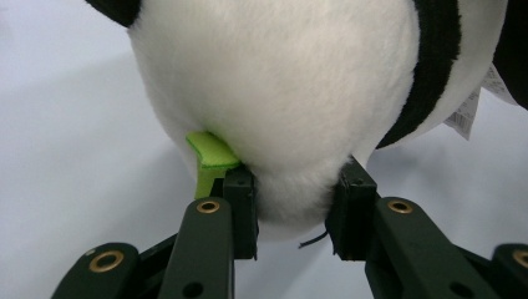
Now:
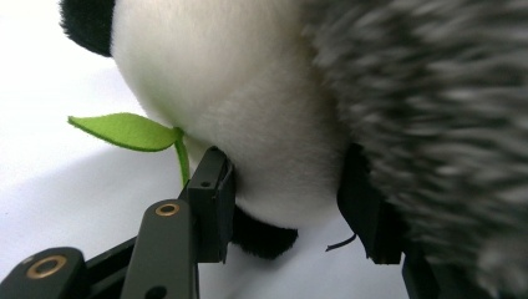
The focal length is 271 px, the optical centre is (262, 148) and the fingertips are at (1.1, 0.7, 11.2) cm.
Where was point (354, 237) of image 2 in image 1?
[324, 234]
